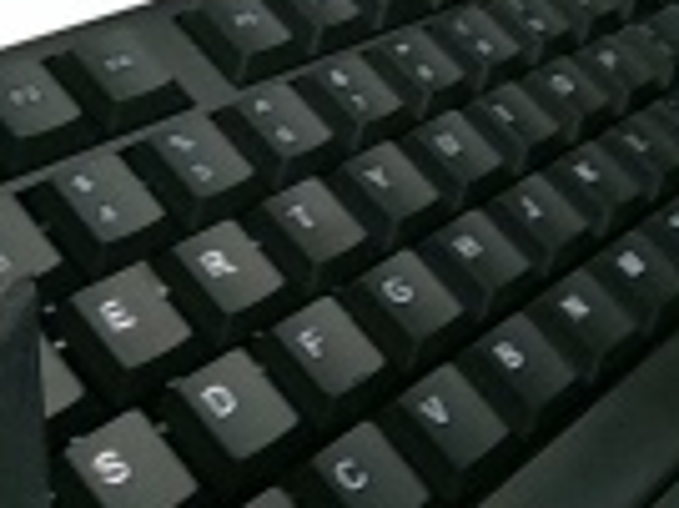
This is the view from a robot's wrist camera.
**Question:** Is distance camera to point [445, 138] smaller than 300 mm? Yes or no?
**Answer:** yes

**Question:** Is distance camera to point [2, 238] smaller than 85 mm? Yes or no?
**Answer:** no

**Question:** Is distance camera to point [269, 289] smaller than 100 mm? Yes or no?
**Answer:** no

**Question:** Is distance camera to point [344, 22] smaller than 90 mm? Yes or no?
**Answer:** no

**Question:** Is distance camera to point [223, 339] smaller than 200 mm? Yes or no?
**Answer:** yes

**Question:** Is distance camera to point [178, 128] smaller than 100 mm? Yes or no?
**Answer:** no

